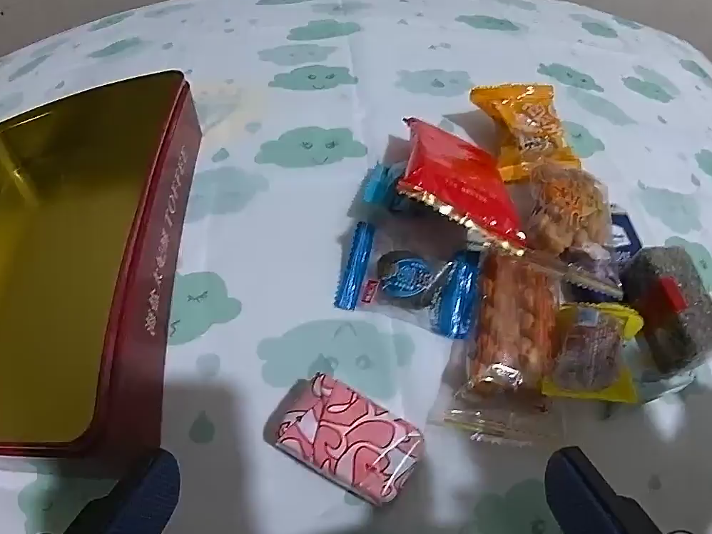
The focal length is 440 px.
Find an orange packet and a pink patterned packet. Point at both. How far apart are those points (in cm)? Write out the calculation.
Orange packet: at (529, 131), depth ≈ 24.3 cm
Pink patterned packet: at (335, 430), depth ≈ 15.4 cm
Difference in the image plane ≈ 19.6 cm
Depth difference = 24.3 − 15.4 = 8.9 cm
Distance = √(difference in the image plane² + depth difference²) = √(19.6² + 8.9²) = 21.5 cm
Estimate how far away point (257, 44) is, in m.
0.34
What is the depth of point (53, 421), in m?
0.17
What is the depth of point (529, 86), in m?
0.26
